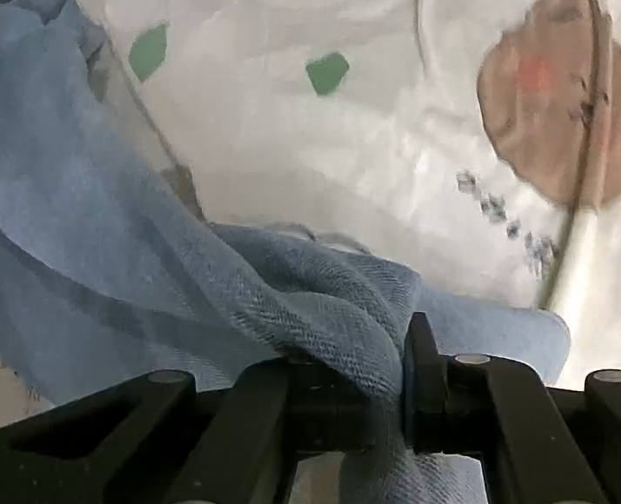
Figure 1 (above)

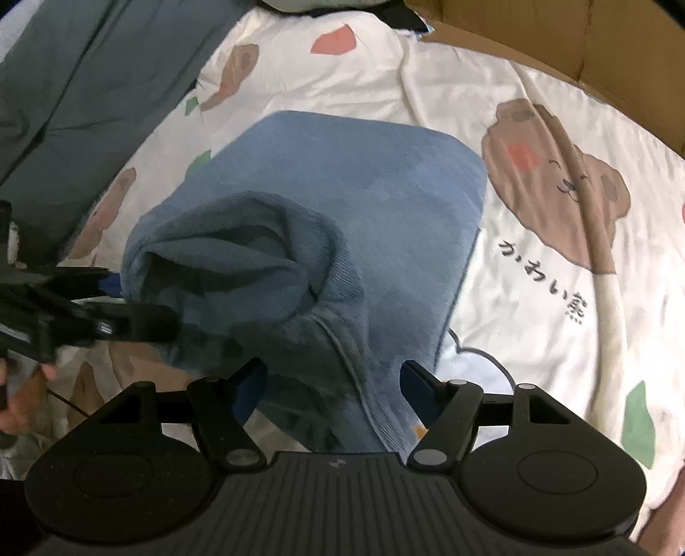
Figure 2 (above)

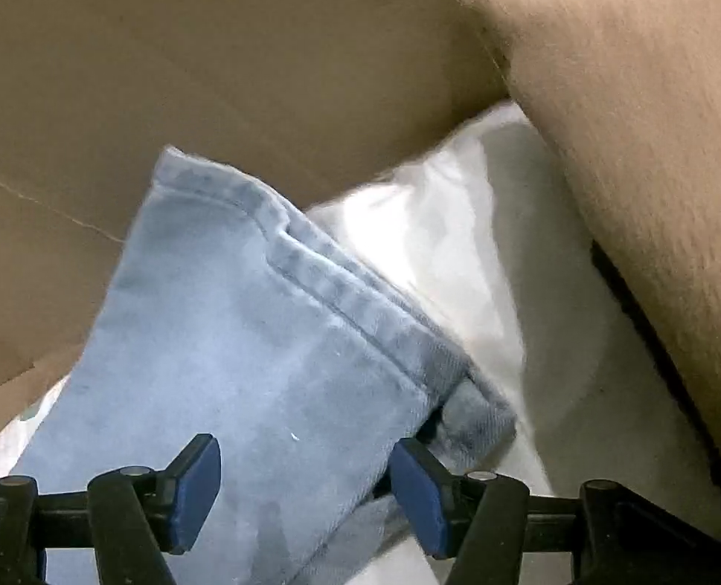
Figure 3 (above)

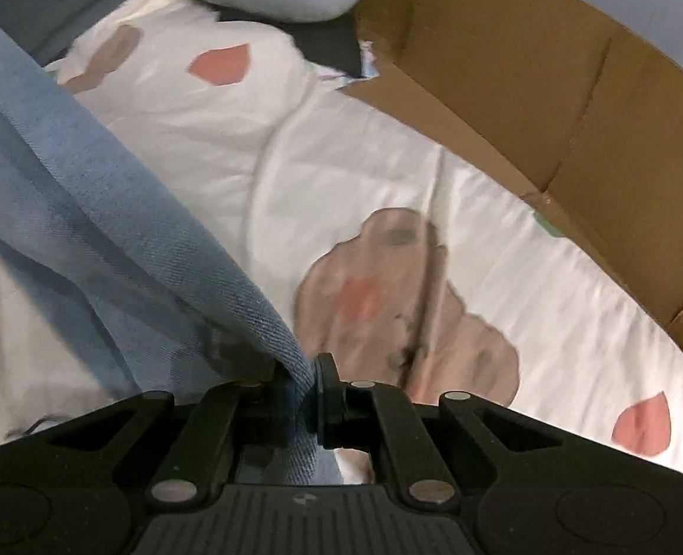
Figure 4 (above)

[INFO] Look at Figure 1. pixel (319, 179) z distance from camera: 50.4 cm.
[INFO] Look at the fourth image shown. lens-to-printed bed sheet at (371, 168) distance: 41.7 cm.
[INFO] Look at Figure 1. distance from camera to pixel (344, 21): 58.5 cm.
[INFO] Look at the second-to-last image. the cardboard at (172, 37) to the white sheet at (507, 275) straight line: 15.7 cm.
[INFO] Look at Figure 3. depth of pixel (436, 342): 17.0 cm.
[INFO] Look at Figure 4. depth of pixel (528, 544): 4.5 cm.
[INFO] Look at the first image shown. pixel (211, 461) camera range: 7.2 cm.
